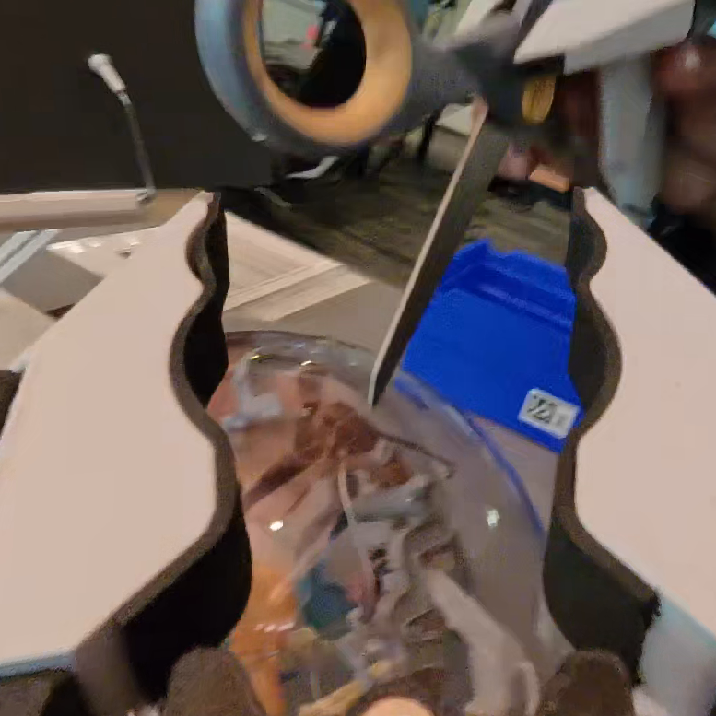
the surface at (581, 37) camera distance: 17.9 centimetres
foreground pick, the surface at (170, 570) vs the surface at (586, 351): The surface at (170, 570)
the surface at (581, 611) z-depth: 7.6 centimetres
the surface at (441, 380) distance to camera: 65.6 centimetres
camera-to-surface at (35, 608) distance: 6.9 centimetres
the surface at (243, 226) depth from viewpoint: 92.3 centimetres
